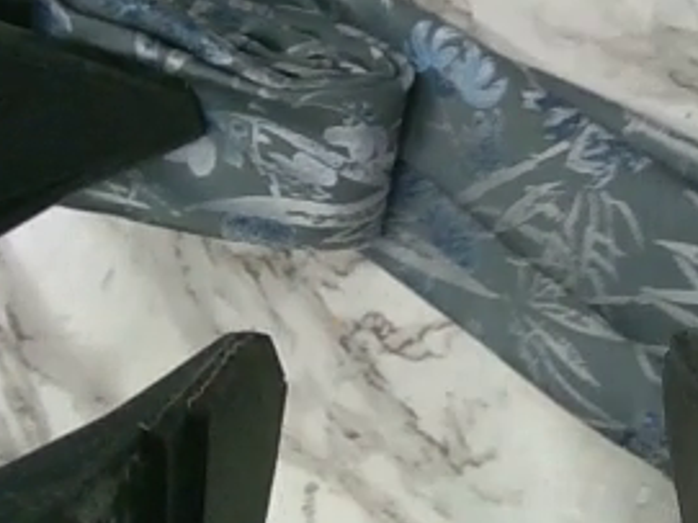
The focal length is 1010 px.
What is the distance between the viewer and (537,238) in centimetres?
20.7

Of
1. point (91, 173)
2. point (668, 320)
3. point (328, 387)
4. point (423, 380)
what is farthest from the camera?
point (328, 387)

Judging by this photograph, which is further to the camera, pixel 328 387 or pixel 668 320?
pixel 328 387

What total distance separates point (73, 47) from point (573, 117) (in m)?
0.100

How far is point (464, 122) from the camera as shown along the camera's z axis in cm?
22.0

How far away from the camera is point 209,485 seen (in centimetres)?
11.7

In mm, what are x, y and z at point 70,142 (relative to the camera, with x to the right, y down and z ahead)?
(-54, -24, 209)

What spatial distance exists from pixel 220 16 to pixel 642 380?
11.4cm

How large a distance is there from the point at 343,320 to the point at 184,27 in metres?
0.086

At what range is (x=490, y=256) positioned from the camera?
21.9 cm

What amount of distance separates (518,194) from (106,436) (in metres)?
0.123

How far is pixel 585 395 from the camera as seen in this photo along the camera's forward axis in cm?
20.3

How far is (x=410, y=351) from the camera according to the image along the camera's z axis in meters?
0.246

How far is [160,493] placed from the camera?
103 mm

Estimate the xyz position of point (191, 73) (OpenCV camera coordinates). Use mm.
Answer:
(-31, -38, 210)

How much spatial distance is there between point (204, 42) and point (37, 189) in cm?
4.4

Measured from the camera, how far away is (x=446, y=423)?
0.785 feet

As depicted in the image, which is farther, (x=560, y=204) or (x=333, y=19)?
(x=333, y=19)

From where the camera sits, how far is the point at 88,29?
20.7 cm

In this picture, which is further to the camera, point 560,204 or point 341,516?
point 341,516

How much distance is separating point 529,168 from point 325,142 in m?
0.043

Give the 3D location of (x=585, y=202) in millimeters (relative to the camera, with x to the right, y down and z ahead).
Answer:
(48, -12, 199)

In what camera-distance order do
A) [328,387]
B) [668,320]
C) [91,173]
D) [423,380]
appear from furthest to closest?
[328,387] > [423,380] > [91,173] > [668,320]
